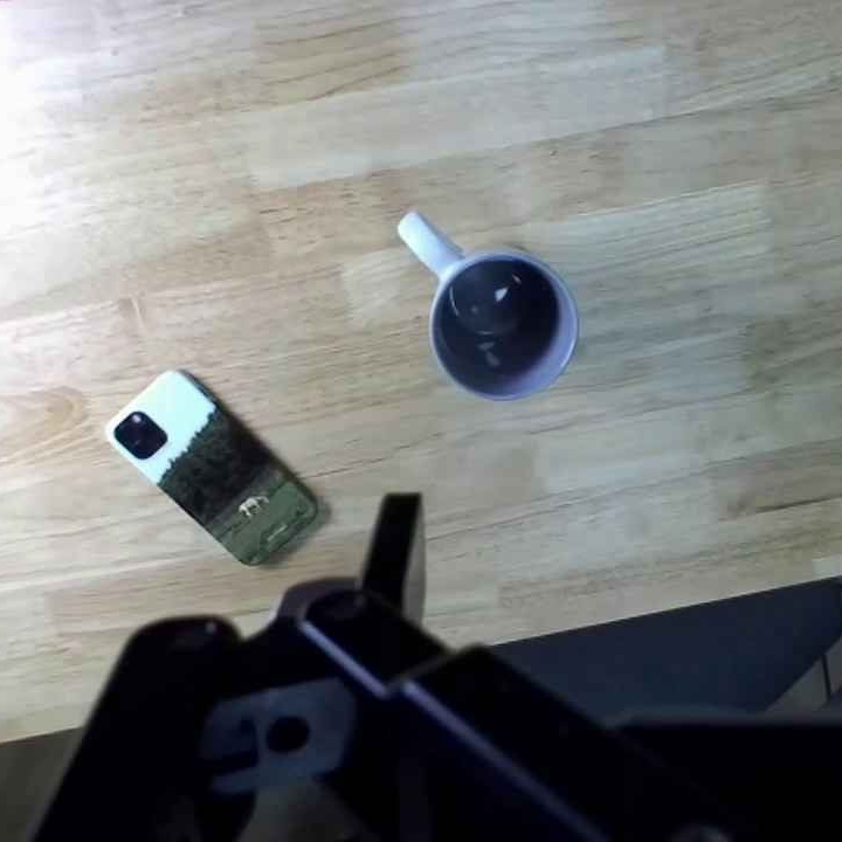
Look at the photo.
If the image were mistakenly rotated a full 360 degrees, which side of centre would the phone land on, left or right?

Left

Moving a pointer rightward across the image, is the cup reached after the phone?

Yes

